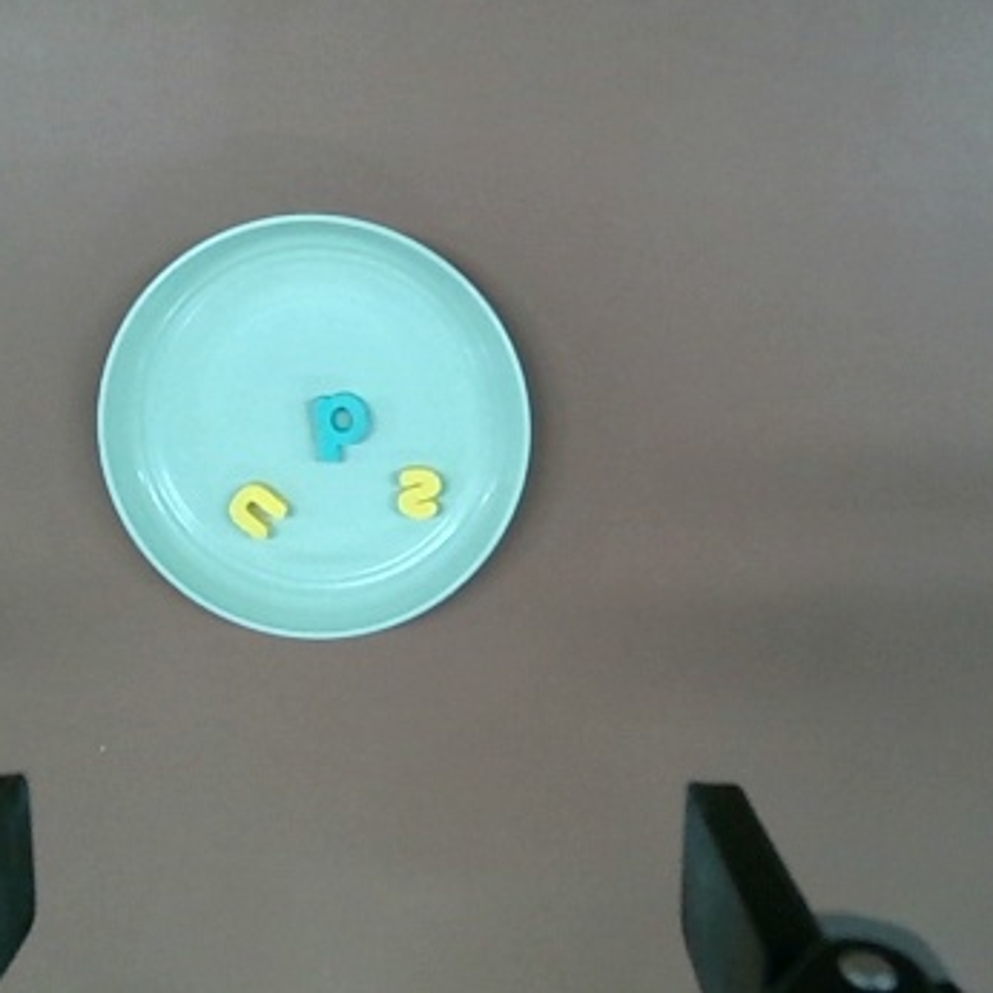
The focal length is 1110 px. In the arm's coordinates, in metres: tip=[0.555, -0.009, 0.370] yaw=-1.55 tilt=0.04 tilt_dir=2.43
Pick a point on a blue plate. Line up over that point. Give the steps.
Blue plate: at (314, 397)
Going straight down, the gripper lands at: (431, 416)
Error right in the image ≈ -0.055 m
Error up in the image ≈ 0.010 m
Image right, in the arm's axes = (cos(yaw), sin(yaw)) = (cos(-1.55), sin(-1.55)) = (0.021, -1.000)
Image up, in the arm's axes = (-sin(yaw), cos(yaw)) = (1.000, 0.021)
Move = error right × image right + error up × image up = -0.055 × (0.021, -1.000) + 0.010 × (1.000, 0.021) = (0.009, 0.055) m
Goal = tip + move = (0.555, -0.009) + (0.009, 0.055) = (0.564, 0.046) m
Distance to move = √(0.009² + 0.055²) = 0.056 m
Lined up to begin with (within 0.02 m)? 0.056 ≥ 0.02, so no
